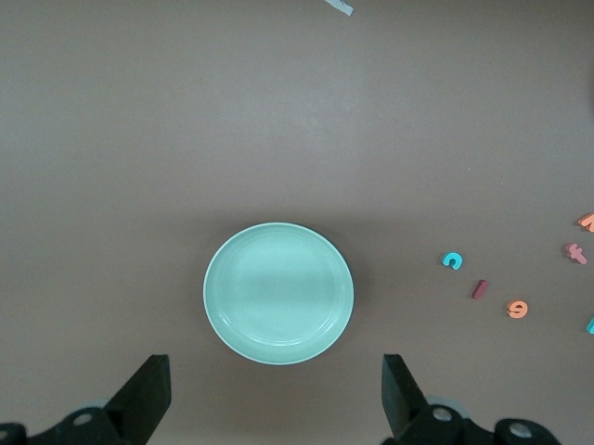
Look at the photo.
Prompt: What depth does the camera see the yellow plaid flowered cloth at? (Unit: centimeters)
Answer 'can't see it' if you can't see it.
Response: can't see it

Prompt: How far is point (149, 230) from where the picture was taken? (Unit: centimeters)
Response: 48.3 cm

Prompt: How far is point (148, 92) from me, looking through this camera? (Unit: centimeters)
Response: 45.2 cm

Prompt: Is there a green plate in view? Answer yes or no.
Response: Yes

